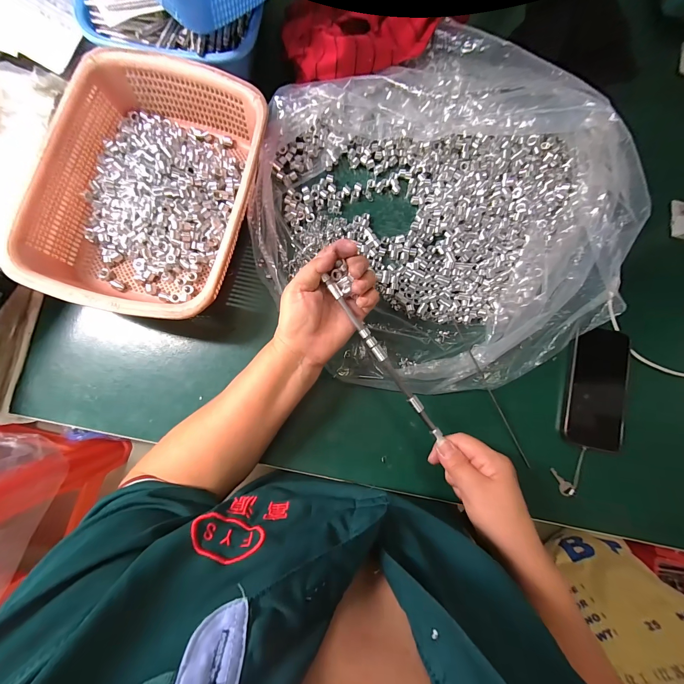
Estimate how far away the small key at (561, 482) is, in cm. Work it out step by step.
Edge pixels: (549, 471), (576, 491)
True span: about 4.3 cm
Apparent span = sqrt((576 - 549)^2 + (491 - 471)^2) = 34 px
Focal length: about 300 px
Distance = focal length * true span / apparent span = 300 * 4.3 / 34 = 37.9 cm
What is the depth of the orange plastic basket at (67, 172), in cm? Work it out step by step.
Edge pixels: (156, 53), (89, 307)
True span: about 30.6 cm
Apparent span = sqrt((156 - 89)^2 + (307 - 53)^2) = 263 px
Distance = focal length * true span / apparent span = 300 * 30.6 / 263 = 34.9 cm
